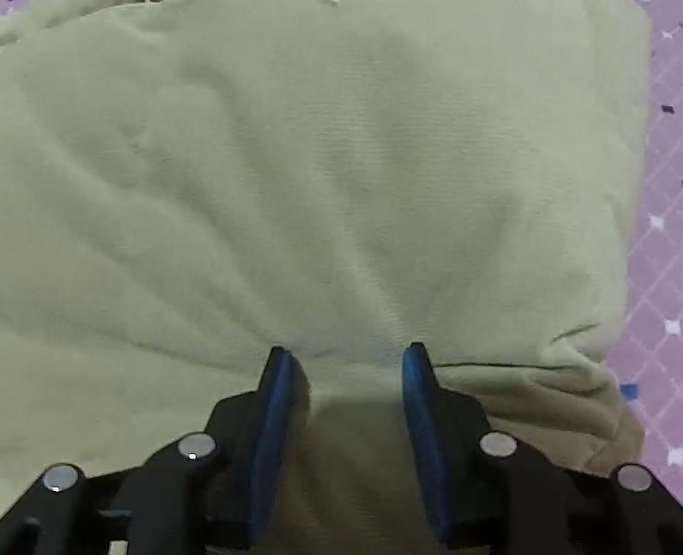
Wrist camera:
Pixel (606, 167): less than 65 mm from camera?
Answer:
No
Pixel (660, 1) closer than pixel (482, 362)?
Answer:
No
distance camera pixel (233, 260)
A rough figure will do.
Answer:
121 mm
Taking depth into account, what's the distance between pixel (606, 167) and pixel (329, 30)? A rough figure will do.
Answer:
87 mm
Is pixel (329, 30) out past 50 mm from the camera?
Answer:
Yes
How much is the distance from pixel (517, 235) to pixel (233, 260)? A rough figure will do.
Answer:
72 mm
